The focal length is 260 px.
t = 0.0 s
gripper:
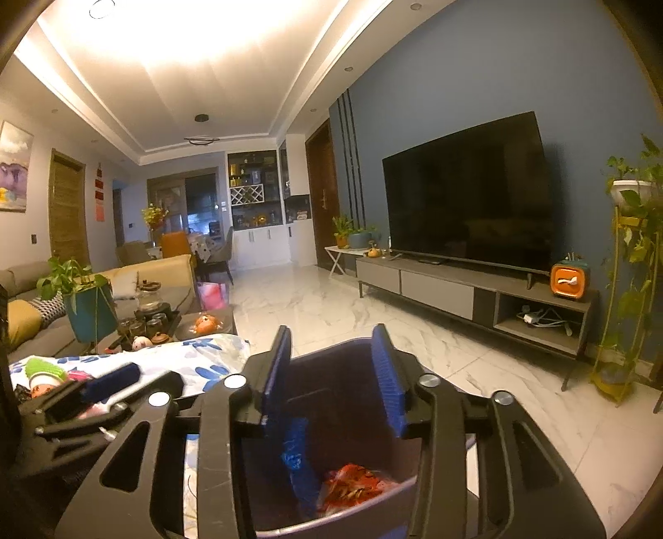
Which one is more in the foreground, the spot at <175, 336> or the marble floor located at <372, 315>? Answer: Looking at the spot at <175, 336> and the marble floor located at <372, 315>, the camera sits closer to the spot at <175, 336>.
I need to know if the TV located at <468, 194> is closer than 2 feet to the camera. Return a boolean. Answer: false
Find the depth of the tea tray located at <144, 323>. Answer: In camera coordinates, the tea tray located at <144, 323> has a depth of 2.6 feet.
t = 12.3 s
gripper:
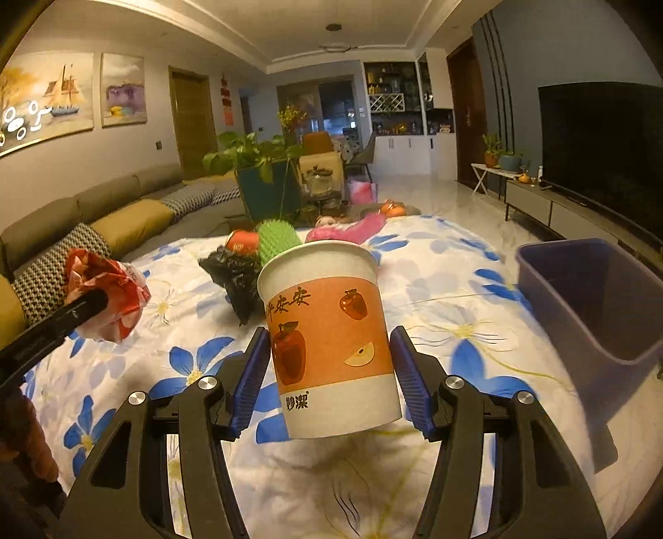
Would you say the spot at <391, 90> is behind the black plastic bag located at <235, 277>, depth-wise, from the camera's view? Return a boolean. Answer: true
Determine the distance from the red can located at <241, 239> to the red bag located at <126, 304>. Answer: The real-world distance between the red can located at <241, 239> and the red bag located at <126, 304> is approximately 0.7 feet.
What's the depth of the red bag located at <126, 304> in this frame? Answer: From where the picture was taken, the red bag located at <126, 304> is about 0.5 feet away.
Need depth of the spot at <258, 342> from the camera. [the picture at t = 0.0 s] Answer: The range from the camera to the spot at <258, 342> is 5.7 feet.
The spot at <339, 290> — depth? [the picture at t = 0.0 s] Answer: The camera sees the spot at <339, 290> at a depth of 9.0 feet.
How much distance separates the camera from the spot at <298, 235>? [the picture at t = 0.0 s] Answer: The camera sees the spot at <298, 235> at a depth of 15.0 feet.
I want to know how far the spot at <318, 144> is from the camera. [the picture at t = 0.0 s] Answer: The range from the camera to the spot at <318, 144> is 12.3 feet.
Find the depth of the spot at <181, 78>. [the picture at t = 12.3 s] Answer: Looking through the camera, the spot at <181, 78> is about 6.7 feet away.
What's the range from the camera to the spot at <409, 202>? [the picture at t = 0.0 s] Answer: The estimated depth of the spot at <409, 202> from the camera is 6.2 feet.
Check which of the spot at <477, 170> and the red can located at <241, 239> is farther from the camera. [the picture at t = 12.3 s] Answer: Comparing the red can located at <241, 239> and the spot at <477, 170>, the more distant object is the spot at <477, 170>.
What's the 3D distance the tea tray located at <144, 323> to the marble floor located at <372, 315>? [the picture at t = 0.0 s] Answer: The Euclidean distance from the tea tray located at <144, 323> to the marble floor located at <372, 315> measures 5.2 feet.
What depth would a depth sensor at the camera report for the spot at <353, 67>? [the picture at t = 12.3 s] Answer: In camera coordinates, the spot at <353, 67> has a depth of 11.8 feet.
